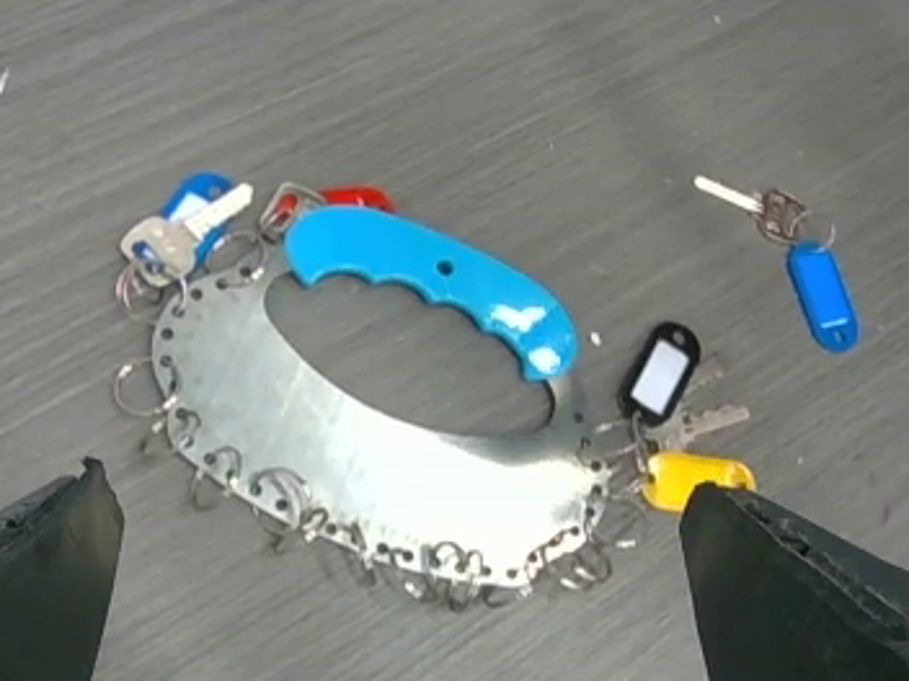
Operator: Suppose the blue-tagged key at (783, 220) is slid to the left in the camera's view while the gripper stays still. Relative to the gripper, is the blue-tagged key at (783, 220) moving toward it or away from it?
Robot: Toward it
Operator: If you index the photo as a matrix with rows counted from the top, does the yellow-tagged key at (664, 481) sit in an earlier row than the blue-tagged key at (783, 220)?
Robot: No
